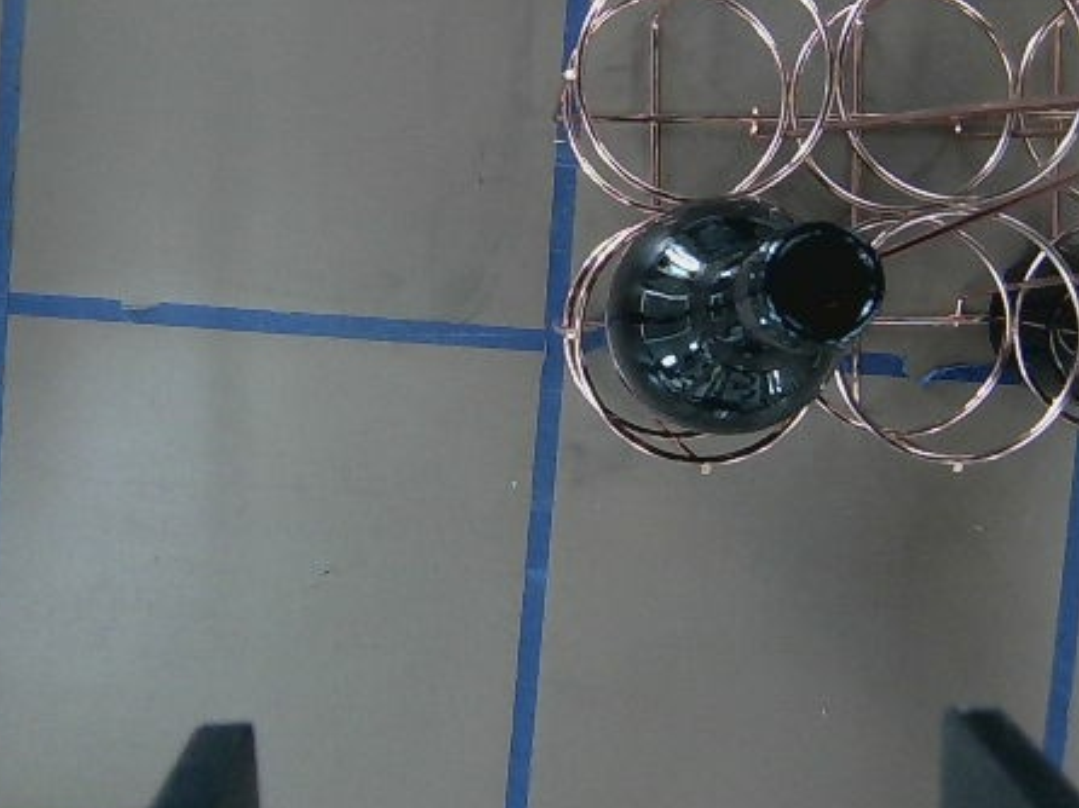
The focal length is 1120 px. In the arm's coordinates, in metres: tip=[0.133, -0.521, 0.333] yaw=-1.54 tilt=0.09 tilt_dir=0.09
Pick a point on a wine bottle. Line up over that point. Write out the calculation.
Wine bottle: pixel (758, 308)
Going straight down, the gripper lands at: (544, 458)
Offset right in the picture ≈ 0.042 m
Offset up in the picture ≈ 0.062 m
Picture right, in the arm's axes = (cos(yaw), sin(yaw)) = (cos(-1.54), sin(-1.54)) = (0.031, -1.000)
Picture up, in the arm's axes = (-sin(yaw), cos(yaw)) = (1.000, 0.031)
Move = offset right · picture right + offset up · picture up = 0.042 · (0.031, -1.000) + 0.062 · (1.000, 0.031) = (0.063, -0.040) m
Target = tip + move = (0.133, -0.521) + (0.063, -0.040) = (0.196, -0.561) m
Distance to move = √(0.063² + (-0.040)²) = 0.075 m
Already lined up (within 0.02 m)? 0.075 ≥ 0.02, so no
